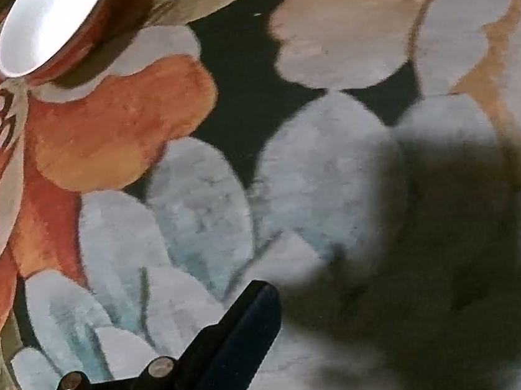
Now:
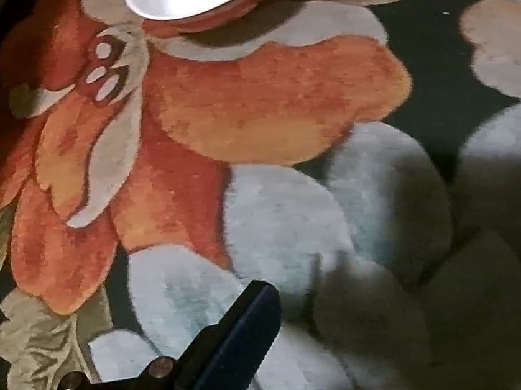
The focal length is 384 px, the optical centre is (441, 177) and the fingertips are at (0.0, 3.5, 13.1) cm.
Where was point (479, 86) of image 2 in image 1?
[282, 83]
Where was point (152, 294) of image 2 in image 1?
[42, 314]
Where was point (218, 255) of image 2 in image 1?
[78, 275]
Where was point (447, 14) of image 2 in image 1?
[259, 15]
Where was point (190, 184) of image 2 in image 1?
[56, 214]
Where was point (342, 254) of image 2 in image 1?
[162, 267]
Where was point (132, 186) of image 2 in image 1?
[22, 221]
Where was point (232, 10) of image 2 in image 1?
[67, 56]
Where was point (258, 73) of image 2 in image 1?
[99, 106]
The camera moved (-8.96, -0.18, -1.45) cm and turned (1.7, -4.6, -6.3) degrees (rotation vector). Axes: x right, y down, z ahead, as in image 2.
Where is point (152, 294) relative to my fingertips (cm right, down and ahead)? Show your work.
In image 1: (42, 314)
Lens distortion: too large to triangulate
Depth: about 15.7 cm
Right of the camera: about -15.6 cm
Down from the camera: about 6.4 cm
Offset = (right, down, depth) - fingertips = (-15.6, 6.4, 15.7) - (0.0, 3.5, 13.1) = (-15.6, 2.9, 2.6) cm
Between the fingers? no
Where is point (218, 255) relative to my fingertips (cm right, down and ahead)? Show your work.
In image 1: (78, 275)
Lens distortion: too large to triangulate
Depth: about 17.1 cm
Right of the camera: about -11.5 cm
Down from the camera: about 4.0 cm
Offset = (right, down, depth) - fingertips = (-11.5, 4.0, 17.1) - (0.0, 3.5, 13.1) = (-11.5, 0.5, 4.0) cm
Between the fingers? no
